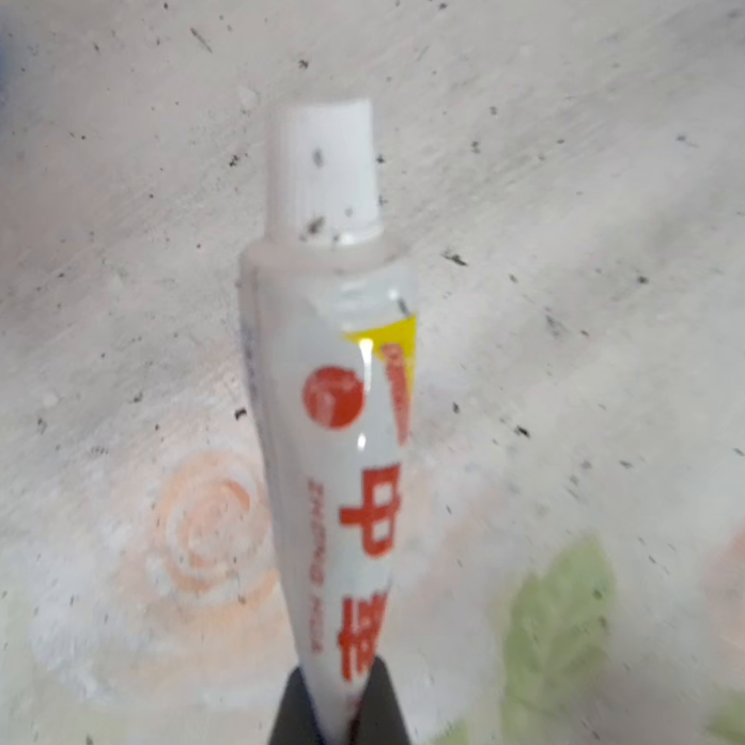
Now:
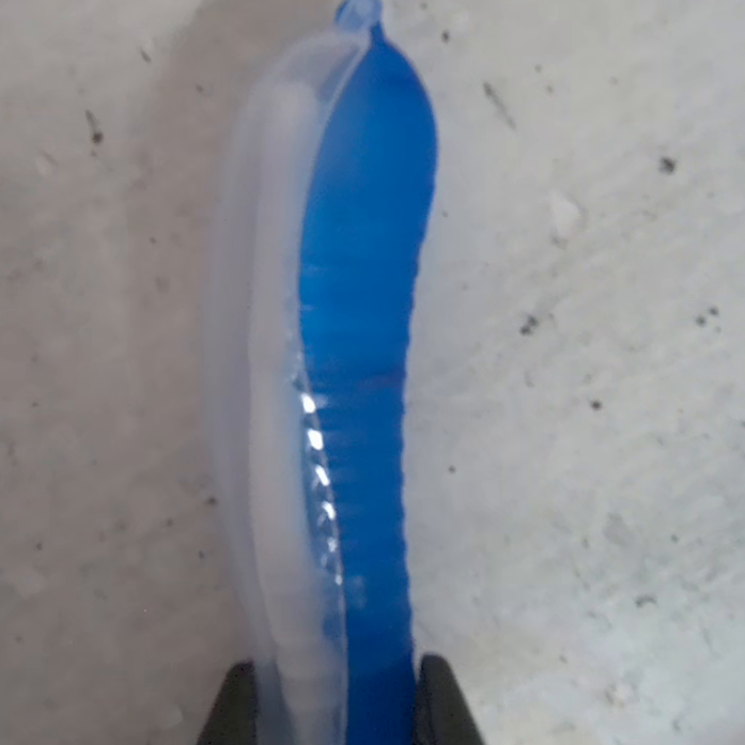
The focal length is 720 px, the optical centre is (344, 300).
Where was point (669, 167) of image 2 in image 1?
[305, 65]
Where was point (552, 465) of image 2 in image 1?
[257, 238]
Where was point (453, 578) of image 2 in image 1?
[206, 308]
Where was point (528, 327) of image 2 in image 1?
[233, 161]
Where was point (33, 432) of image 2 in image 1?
out of view
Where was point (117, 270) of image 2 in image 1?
out of view
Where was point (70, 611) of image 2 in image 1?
out of view
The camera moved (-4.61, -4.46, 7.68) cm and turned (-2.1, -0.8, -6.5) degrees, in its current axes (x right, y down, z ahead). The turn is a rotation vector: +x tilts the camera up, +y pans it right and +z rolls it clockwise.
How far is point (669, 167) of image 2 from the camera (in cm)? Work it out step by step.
Same point in image 1: (305, 65)
Lens distortion: small, but non-square pixels can throw off triangulation
Depth ≈ 10.1 cm
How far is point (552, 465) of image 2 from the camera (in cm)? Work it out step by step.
Same point in image 1: (257, 238)
Lens distortion: small, but non-square pixels can throw off triangulation
Depth ≈ 10.1 cm
